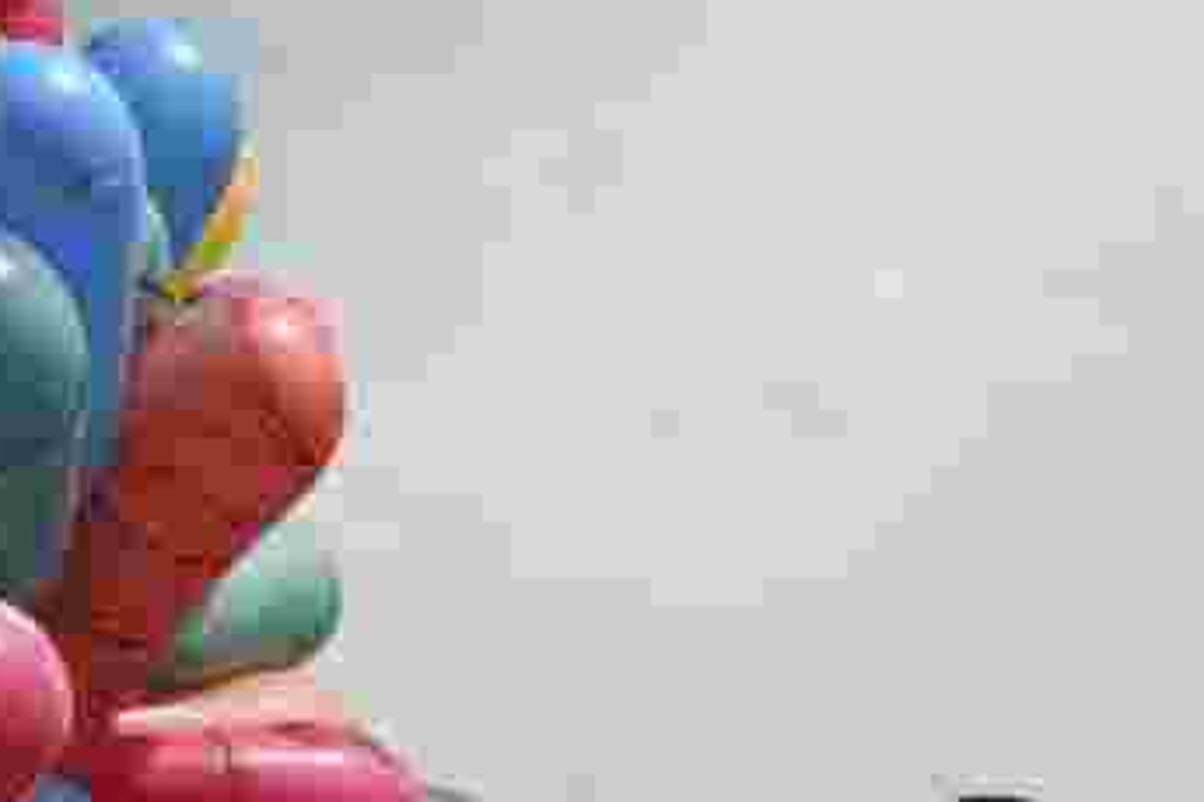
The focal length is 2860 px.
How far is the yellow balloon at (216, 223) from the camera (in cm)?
552.1
